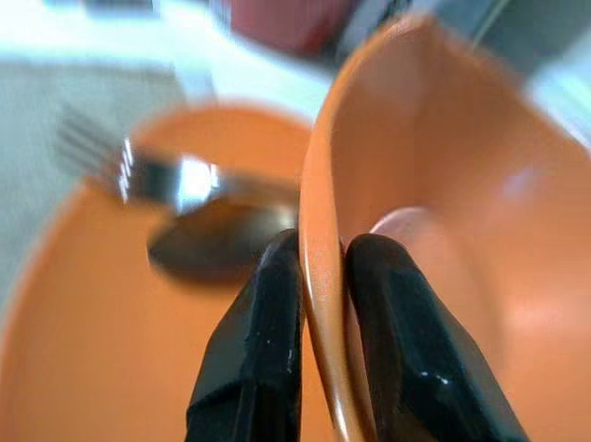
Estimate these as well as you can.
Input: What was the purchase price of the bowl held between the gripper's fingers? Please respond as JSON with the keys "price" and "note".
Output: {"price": null, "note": "The price cannot be determined from the photograph."}
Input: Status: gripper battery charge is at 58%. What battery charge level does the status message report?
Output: 58%
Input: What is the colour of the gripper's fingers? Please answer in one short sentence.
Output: The gripper's fingers are black.
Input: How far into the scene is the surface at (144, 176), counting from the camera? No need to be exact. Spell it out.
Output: one hundred sixty-five millimetres
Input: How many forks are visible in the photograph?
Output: One fork
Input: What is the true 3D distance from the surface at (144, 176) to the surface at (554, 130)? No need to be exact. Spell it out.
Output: one hundred ninety millimetres
